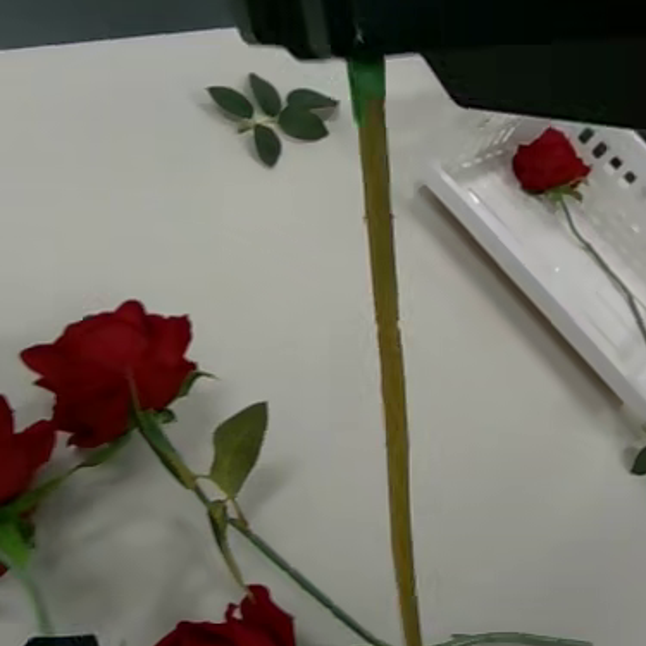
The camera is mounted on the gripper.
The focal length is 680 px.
End to end, the large serrated leaf at pixel x=236, y=445 spans about 4.8 centimeters.
Width-wise, the large serrated leaf at pixel x=236, y=445 comes in at 2.7 centimeters.
